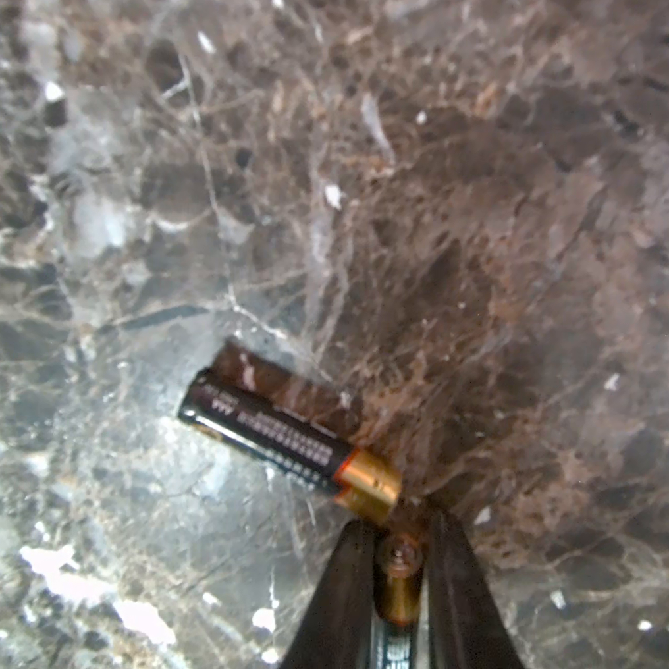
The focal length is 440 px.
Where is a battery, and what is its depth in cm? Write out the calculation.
Position in the image: (334, 467)
Endpoints: (188, 390), (397, 500)
Apparent size = √((397 − 188)² + (500 − 390)²) = 236 px
True size ≈ 4.3 cm
Depth = focal length × true size / apparent size = 440 × 4.3 / 236 = 8.0 cm
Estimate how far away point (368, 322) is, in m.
0.08
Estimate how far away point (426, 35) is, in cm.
7.2
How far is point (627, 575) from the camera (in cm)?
9.7
